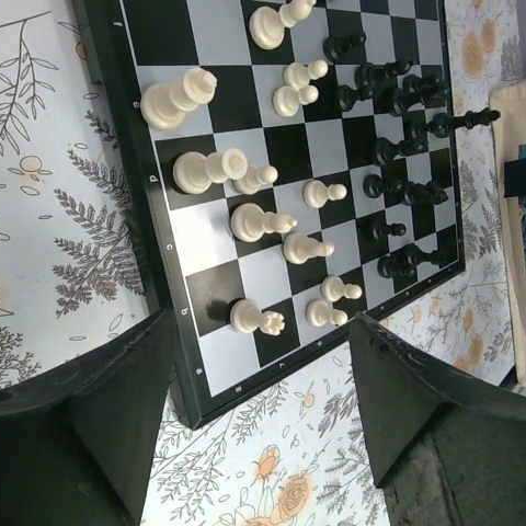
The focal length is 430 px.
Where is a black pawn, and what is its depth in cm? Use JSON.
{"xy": [377, 186], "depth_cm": 27.9}
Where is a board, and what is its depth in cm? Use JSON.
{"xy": [140, 43], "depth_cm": 18.3}
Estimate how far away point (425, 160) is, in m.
0.326
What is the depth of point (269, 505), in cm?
27.0
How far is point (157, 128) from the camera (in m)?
0.188
